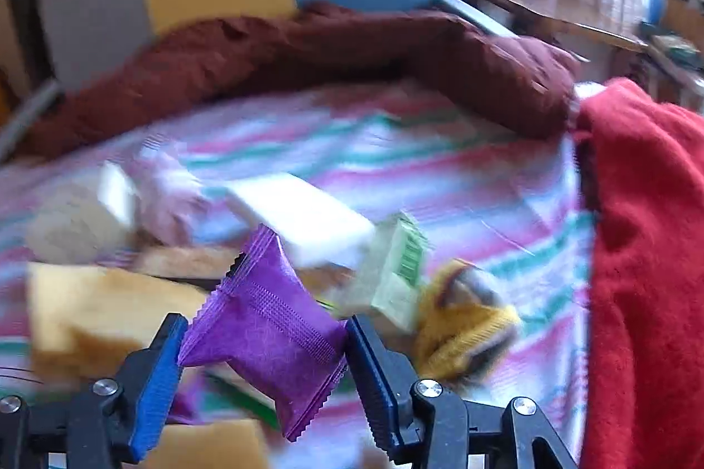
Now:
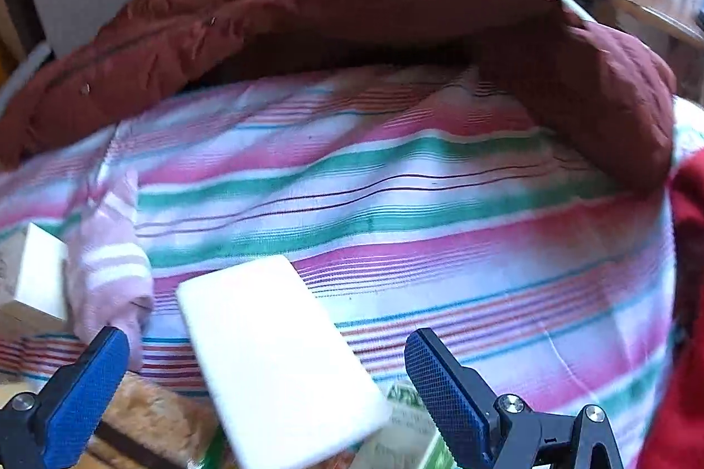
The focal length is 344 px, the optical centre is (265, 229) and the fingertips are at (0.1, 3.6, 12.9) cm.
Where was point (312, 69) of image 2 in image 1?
[298, 86]
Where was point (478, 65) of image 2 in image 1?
[413, 75]
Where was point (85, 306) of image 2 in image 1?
[154, 203]
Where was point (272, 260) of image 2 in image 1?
[284, 174]
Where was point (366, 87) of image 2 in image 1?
[336, 92]
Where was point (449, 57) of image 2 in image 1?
[394, 71]
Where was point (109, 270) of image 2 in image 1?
[174, 181]
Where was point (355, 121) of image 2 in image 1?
[330, 112]
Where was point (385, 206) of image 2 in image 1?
[354, 154]
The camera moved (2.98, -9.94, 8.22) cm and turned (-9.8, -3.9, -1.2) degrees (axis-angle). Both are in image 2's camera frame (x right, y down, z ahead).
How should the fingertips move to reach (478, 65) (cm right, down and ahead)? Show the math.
Match in image 1: (413, 75)
Lens distortion: large, but it mostly cancels out here
With the camera's turn undone = (413, 75) rotated by (9.8, 3.9, 1.2) degrees = (463, -6)
Disparity in y = -6 - 65 = -71 px
Pixels from centre = -6 - 229 = -235 px
Depth = (focal length × move down - pixels from centre × move ahead) / disparity = (344 × (-9.94) - (-235) × 8.22) / (-71) = (-3419.36 - (-1931.7)) / (-71) = -1487.66 / (-71) = 21.0 cm
Right of the camera ≈ 16.8 cm
Down from the camera ≈ -13.0 cm
From the fingertips = (right, down, depth) - fingertips = (16.8, -13.0, 21.0) - (0.1, 3.6, 12.9) = (16.7, -16.6, 8.1) cm
Is that point where the fingertips would close? no
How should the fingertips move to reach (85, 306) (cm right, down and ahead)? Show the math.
Match in image 1: (154, 203)
Lens distortion: too large to triangulate
Depth by eye ≈ 15.6 cm
Right of the camera ≈ -9.3 cm
Down from the camera ≈ 4.0 cm
From the fingertips = (right, down, depth) - fingertips = (-9.3, 4.0, 15.6) - (0.1, 3.6, 12.9) = (-9.4, 0.4, 2.7) cm
Is that point where the fingertips would close? no
